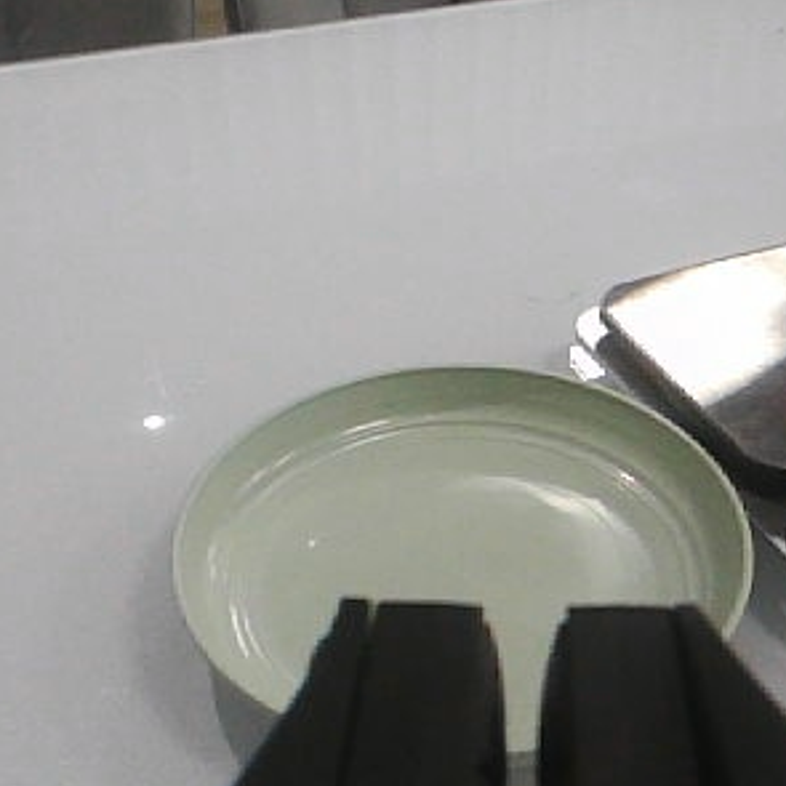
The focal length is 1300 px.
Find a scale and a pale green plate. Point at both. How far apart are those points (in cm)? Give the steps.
Scale: at (726, 345), depth: about 53.5 cm
Pale green plate: at (523, 496), depth: about 50.0 cm
Difference in the image plane: about 10.2 cm
Depth difference = 53.5 - 50.0 = 3.5 cm
Distance = sqrt(difference in the image plane^2 + depth difference^2) = sqrt(10.2^2 + 3.5^2) = 10.8 cm
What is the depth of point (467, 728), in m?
0.09
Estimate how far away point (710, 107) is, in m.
0.83
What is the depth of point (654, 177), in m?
0.74
